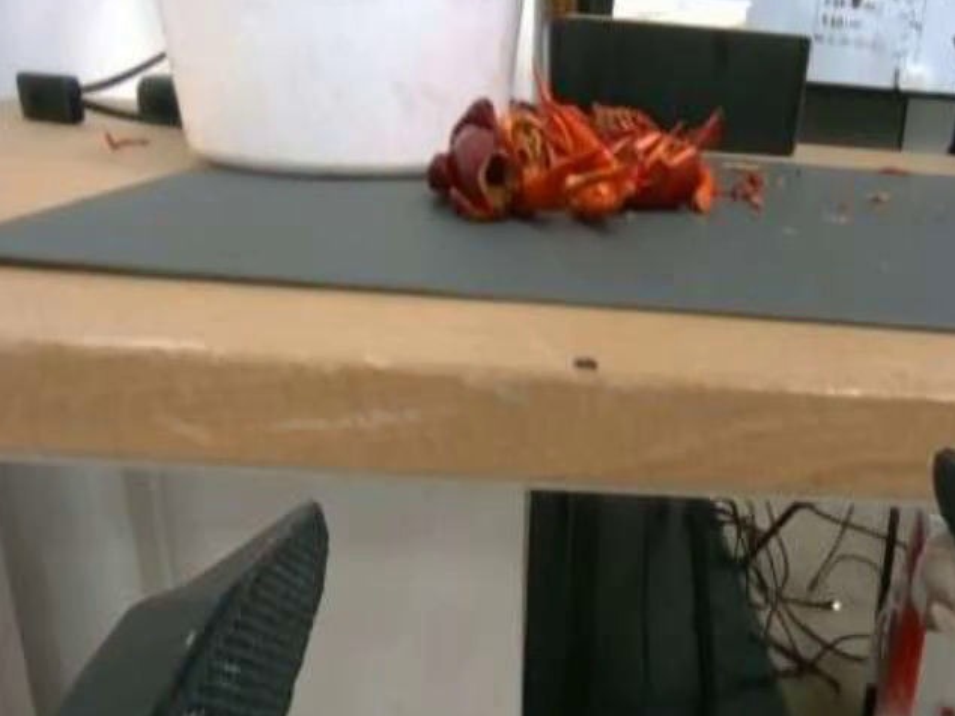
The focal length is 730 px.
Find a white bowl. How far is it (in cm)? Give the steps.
Location: (333, 48)
Edge pixels: (163, 22), (511, 70)
Apparent span = √((511 - 163)² + (70 - 22)²) = 351 px
Actual span ≈ 17.5 cm
Depth = focal length × actual span / apparent span = 730 × 17.5 / 351 = 36.4 cm
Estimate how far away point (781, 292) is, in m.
0.241
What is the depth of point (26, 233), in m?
0.241
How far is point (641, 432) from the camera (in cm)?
17.8
